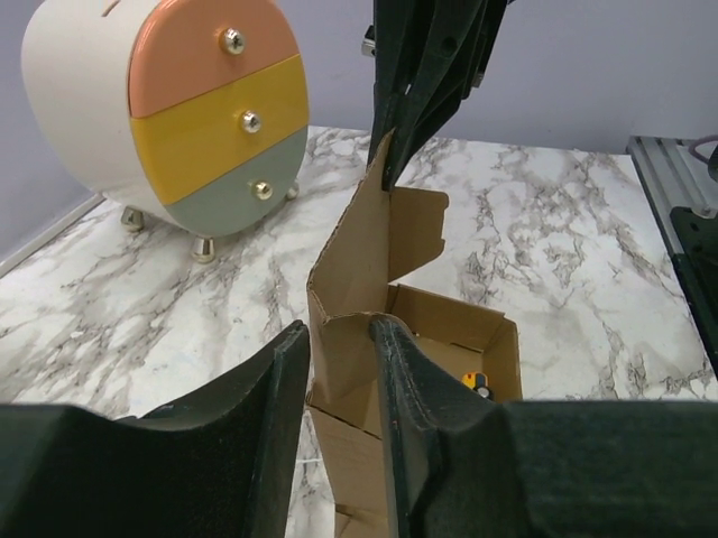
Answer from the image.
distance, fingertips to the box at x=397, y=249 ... 18.6 centimeters
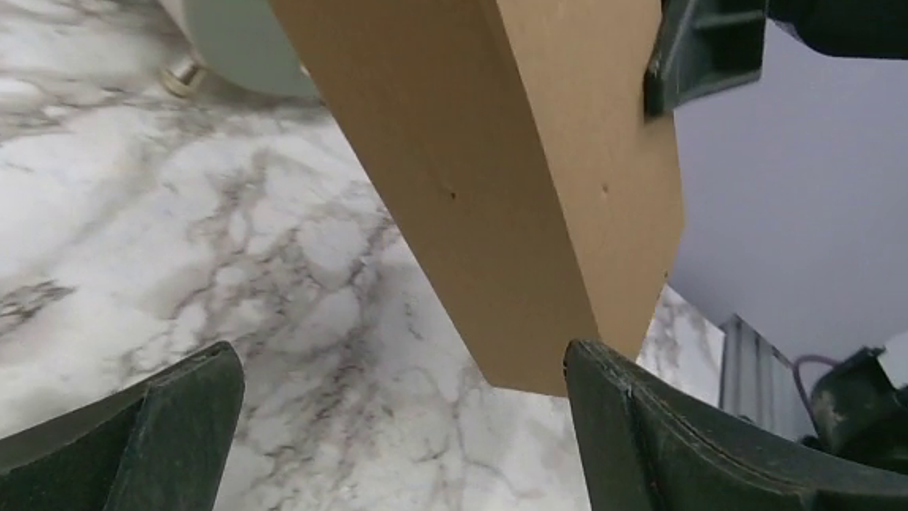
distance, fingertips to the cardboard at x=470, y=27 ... 7.4 centimeters
